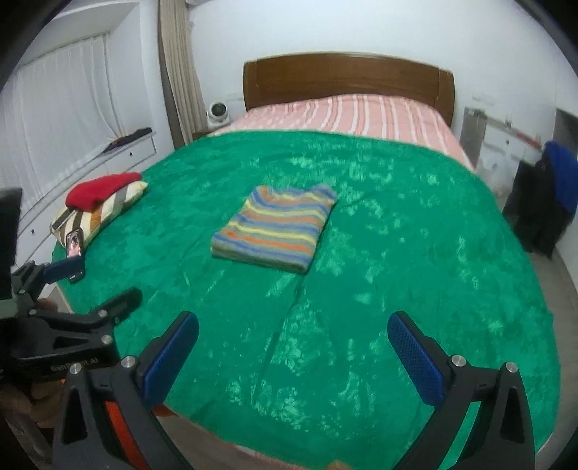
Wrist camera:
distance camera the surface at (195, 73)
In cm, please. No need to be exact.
177 cm
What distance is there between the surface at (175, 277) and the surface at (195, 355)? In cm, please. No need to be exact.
16 cm
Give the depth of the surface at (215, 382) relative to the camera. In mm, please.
235 mm
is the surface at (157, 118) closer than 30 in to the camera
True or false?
false
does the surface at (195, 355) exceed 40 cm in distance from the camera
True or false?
false
